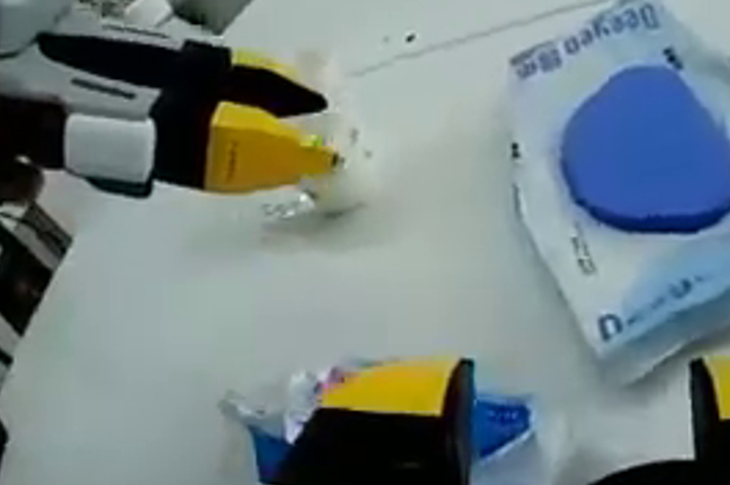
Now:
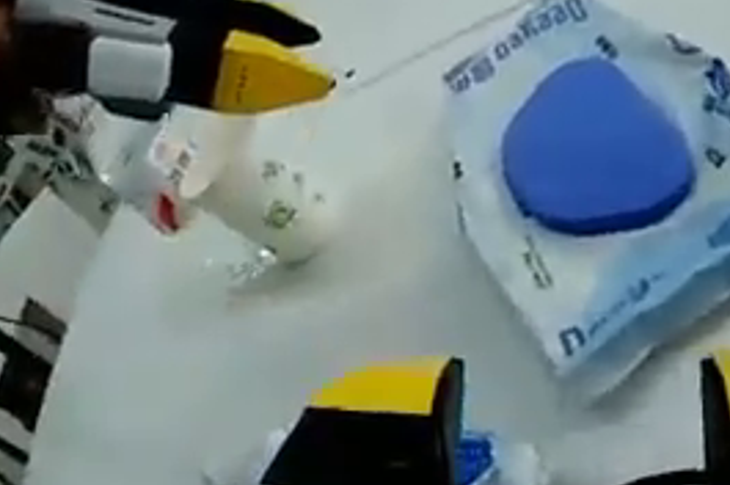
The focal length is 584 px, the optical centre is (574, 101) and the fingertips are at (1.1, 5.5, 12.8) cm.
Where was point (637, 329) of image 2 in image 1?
[674, 324]
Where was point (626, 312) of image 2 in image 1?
[665, 308]
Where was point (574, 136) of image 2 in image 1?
[633, 138]
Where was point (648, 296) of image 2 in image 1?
[689, 295]
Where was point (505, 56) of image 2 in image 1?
[574, 51]
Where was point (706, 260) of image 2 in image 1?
out of view
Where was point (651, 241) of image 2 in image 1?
[694, 246]
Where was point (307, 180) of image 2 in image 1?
[359, 135]
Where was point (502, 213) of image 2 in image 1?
[555, 198]
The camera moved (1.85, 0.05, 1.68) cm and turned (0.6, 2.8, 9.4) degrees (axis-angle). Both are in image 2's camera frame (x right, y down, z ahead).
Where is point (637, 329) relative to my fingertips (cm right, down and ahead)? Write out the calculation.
Same point in image 1: (674, 324)
Lens distortion: too large to triangulate
Depth ≈ 17.7 cm
Right of the camera ≈ 2.0 cm
Down from the camera ≈ 7.3 cm
Offset = (right, down, depth) - fingertips = (2.0, 7.3, 17.7) - (1.1, 5.5, 12.8) = (0.9, 1.8, 4.9) cm
Between the fingers? no
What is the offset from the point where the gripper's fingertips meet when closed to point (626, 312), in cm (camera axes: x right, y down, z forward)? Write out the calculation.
Same point in image 1: (665, 308)
Lens distortion: too large to triangulate
Depth ≈ 18.2 cm
Right of the camera ≈ 1.7 cm
Down from the camera ≈ 6.9 cm
Offset = (right, down, depth) - fingertips = (1.7, 6.9, 18.2) - (1.1, 5.5, 12.8) = (0.6, 1.4, 5.4) cm
Between the fingers? no
